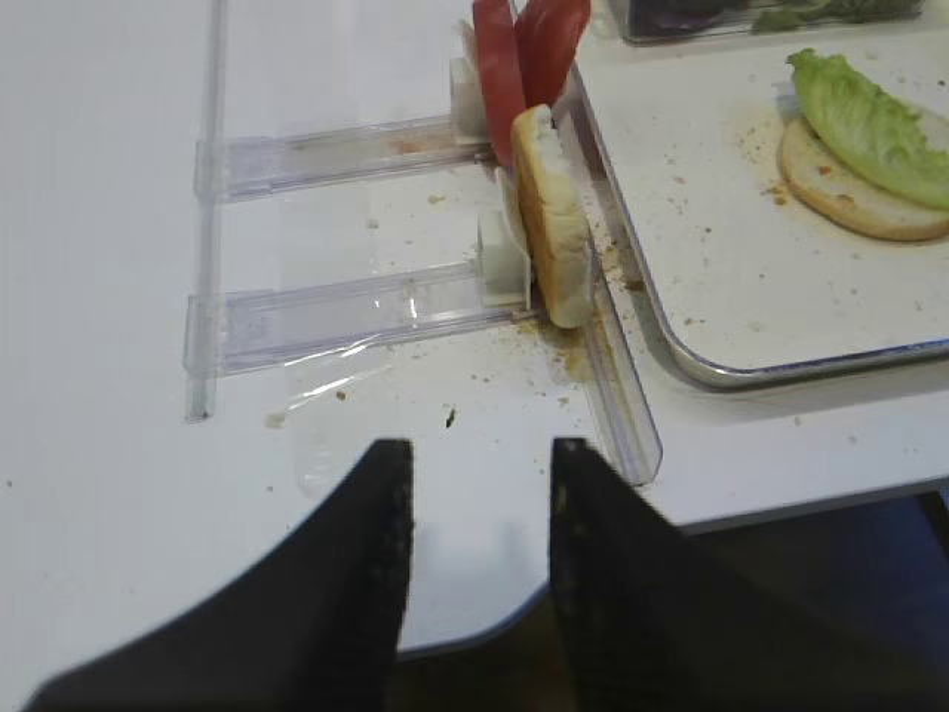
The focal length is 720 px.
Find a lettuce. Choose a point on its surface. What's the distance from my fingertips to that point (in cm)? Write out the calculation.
Where the fingertips would meet: pixel (482, 489), depth ≈ 12.1 cm
Lettuce: pixel (868, 126), depth ≈ 33.7 cm
Forward = object depth − fingertip depth = 33.7 − 12.1 = 21.6 cm
Right of the fingertips ≈ 17.9 cm
Down from the fingertips ≈ -11.8 cm
Distance = √(forward² + right² + down²) = √(21.6² + 17.9² + (-11.8)²) = 30.4 cm
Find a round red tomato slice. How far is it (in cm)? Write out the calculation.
Location: (498, 60)
Opposite edges: (480, 84), (521, 79)
Size in the image = √((521 − 480)² + (84 − 79)²) = 41 px
Physical size ≈ 1.9 cm
Depth = focal length × physical size ÷ size in the image = 720 × 1.9 ÷ 41 = 33.4 cm
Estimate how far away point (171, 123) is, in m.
0.401
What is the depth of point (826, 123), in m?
0.345
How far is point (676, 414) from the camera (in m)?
0.297
